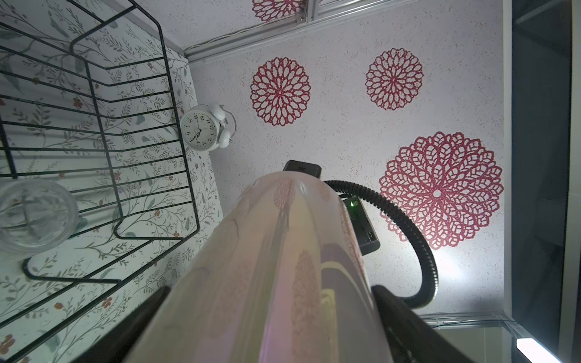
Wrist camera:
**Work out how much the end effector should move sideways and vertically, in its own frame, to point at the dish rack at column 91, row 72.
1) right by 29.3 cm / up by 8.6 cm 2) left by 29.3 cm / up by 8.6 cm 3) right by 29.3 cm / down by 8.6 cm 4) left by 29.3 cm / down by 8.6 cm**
2)

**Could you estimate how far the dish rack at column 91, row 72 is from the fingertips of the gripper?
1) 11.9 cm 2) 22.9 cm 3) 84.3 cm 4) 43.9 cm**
4)

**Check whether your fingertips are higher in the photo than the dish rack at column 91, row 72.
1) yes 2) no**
2)

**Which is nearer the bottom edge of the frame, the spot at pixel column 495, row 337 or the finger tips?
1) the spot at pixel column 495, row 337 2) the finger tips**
1)

